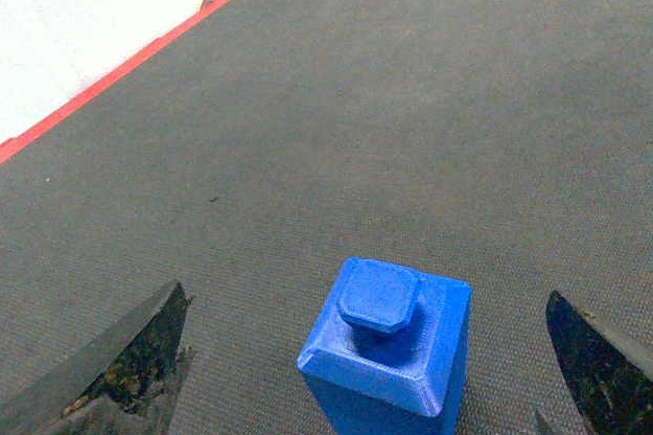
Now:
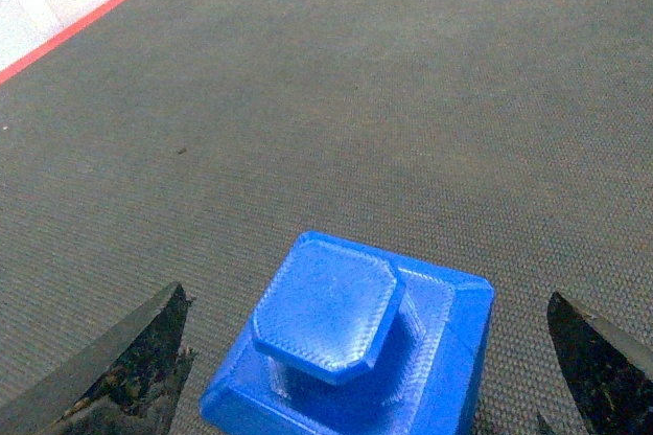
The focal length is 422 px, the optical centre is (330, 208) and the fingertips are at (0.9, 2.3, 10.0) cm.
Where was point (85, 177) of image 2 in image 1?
[130, 222]
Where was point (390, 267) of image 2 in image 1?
[412, 273]
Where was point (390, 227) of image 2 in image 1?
[392, 257]
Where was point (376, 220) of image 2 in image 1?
[381, 252]
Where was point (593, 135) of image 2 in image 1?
[541, 184]
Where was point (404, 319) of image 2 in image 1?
[419, 305]
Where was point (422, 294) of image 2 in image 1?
[428, 291]
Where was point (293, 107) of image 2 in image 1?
[305, 162]
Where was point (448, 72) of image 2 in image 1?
[430, 134]
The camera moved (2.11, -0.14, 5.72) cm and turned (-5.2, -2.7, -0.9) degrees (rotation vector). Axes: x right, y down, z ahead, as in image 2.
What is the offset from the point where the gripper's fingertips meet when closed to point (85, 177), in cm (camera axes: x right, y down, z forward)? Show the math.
Same point in image 1: (130, 222)
Lens distortion: small
Corrected for the turn = (130, 222) rotated by (5.2, 2.7, 0.9) degrees = (154, 181)
Disparity in x = 154 − 85 = 69 px
Pixels from centre = 154 − 330 = -176 px
Depth = (focal length × move right − pixels from centre × move ahead) ÷ disparity = (422 × 2.11 − (-176) × 5.72) ÷ 69 = (890.42 − (-1006.72)) ÷ 69 = 1897.14 ÷ 69 = 27.5 cm
Right of the camera = (x − centre x) × depth ÷ focal length = (85 − 330) × 27.5 ÷ 422 = -16.0 cm
Down from the camera = (y − centre y) × depth ÷ focal length = (177 − 208) × 27.5 ÷ 422 = -2.0 cm
From the fingertips = (right, down, depth) − fingertips = (-16.0, -2.0, 27.5) − (0.9, 2.3, 10.0) = (-16.9, -4.3, 17.5) cm
Between the fingers? no
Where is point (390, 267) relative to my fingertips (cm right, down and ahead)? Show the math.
Same point in image 1: (412, 273)
Lens distortion: small
Corrected for the turn = (412, 273) rotated by (5.2, 2.7, 0.9) degrees = (431, 236)
Disparity in x = 431 − 390 = 41 px
Pixels from centre = 431 − 330 = 101 px
Depth = (focal length × move right − pixels from centre × move ahead) ÷ disparity = (422 × 2.11 − 101 × 5.72) ÷ 41 = (890.42 − 577.72) ÷ 41 = 312.7 ÷ 41 = 7.6 cm
Right of the camera = (x − centre x) × depth ÷ focal length = (390 − 330) × 7.6 ÷ 422 = 1.1 cm
Down from the camera = (y − centre y) × depth ÷ focal length = (267 − 208) × 7.6 ÷ 422 = 1.1 cm
From the fingertips = (right, down, depth) − fingertips = (1.1, 1.1, 7.6) − (0.9, 2.3, 10.0) = (0.2, -1.2, -2.4) cm
Between the fingers? no
